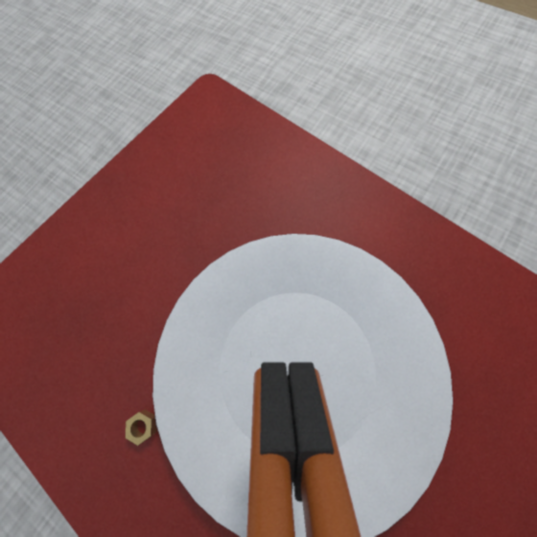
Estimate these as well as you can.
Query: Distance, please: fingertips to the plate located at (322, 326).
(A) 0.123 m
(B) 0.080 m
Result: B
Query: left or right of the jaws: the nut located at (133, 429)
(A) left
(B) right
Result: A
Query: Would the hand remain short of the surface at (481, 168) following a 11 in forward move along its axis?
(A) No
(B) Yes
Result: A
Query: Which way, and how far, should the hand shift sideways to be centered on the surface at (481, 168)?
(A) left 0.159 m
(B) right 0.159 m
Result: B
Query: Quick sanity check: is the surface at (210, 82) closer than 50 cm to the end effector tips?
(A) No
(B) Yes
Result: B
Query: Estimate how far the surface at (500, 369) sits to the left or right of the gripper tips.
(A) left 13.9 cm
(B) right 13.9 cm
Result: B
